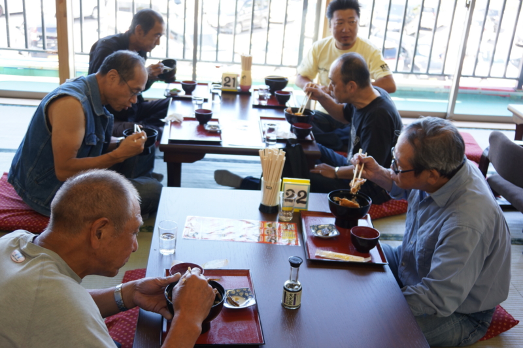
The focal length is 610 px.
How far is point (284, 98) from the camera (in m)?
3.598
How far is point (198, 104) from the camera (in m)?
3.453
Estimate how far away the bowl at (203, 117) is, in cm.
330.4
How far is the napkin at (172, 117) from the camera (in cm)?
328.6
